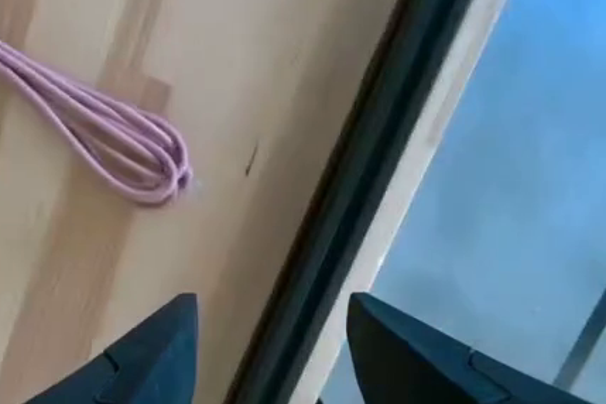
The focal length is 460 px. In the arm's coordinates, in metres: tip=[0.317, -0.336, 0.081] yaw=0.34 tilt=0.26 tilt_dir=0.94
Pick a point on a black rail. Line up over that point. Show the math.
Black rail: at (341, 260)
Spot straight below the gripper: (215, 234)
Error right in the image: about 0.051 m
Error up in the image: about -0.012 m
Image right, in the arm's axes = (cos(yaw), sin(yaw)) = (cos(0.34), sin(0.34)) = (0.943, 0.333)
Image up, in the arm's axes = (-sin(yaw), cos(yaw)) = (-0.333, 0.943)
Move = error right * image right + error up * image up = 0.051 * (0.943, 0.333) + (-0.012) * (-0.333, 0.943) = (0.052, 0.006) m
Goal = tip + move = (0.317, -0.336) + (0.052, 0.006) = (0.369, -0.330) m
Length of the move = sqrt(0.052^2 + 0.006^2) = 0.052 m
Lined up before moving (within 0.02 m)? 0.052 >= 0.02, so no
